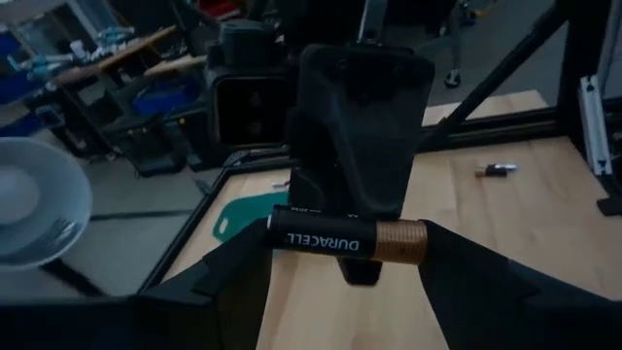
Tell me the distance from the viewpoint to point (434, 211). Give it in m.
about 0.515 m

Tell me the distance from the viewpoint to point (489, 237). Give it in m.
about 0.446 m

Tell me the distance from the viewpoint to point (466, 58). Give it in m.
about 2.847 m

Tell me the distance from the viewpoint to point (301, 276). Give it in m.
about 0.498 m

